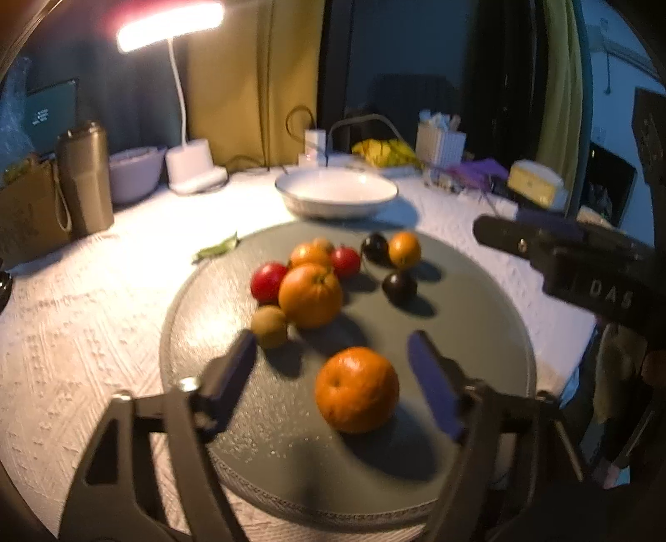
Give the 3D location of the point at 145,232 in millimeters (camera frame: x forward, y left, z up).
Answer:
(270, 246, 49)

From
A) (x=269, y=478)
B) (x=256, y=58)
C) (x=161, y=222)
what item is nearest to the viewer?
(x=269, y=478)

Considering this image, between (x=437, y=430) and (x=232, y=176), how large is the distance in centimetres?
51.4

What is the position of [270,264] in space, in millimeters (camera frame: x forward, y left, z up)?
(192, 47, 4)

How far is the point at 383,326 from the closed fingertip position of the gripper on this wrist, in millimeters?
68

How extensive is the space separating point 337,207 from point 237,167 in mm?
328

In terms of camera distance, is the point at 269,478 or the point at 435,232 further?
the point at 435,232

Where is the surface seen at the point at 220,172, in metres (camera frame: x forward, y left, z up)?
(0.417, 0.205, 0.179)

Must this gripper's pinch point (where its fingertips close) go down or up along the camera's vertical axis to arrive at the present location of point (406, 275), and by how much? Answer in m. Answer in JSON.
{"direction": "up", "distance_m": 0.029}

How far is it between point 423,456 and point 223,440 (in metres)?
0.11

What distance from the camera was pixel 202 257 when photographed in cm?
23.7

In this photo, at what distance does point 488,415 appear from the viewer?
0.05 metres

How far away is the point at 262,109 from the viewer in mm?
430

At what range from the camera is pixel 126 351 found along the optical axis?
0.14m

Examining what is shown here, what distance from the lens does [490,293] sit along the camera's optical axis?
0.22 metres

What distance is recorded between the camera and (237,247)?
0.834 ft

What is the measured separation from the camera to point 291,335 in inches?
6.79

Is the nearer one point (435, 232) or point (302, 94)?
point (435, 232)

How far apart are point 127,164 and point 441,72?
3.117ft

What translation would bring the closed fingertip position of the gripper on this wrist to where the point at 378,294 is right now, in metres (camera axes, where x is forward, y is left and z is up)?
(0.082, -0.040, 0.013)

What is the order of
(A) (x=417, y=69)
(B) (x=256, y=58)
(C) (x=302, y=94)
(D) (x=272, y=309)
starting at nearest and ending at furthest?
1. (D) (x=272, y=309)
2. (B) (x=256, y=58)
3. (C) (x=302, y=94)
4. (A) (x=417, y=69)

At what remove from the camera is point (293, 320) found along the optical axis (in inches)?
6.46

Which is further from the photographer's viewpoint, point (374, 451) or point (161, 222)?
point (161, 222)

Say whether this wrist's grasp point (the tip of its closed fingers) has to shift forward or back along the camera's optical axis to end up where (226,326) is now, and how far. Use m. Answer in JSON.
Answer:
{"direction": "forward", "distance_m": 0.042}

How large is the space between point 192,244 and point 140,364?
15.5cm

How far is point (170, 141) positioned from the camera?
372 millimetres

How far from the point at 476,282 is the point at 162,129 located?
554 mm
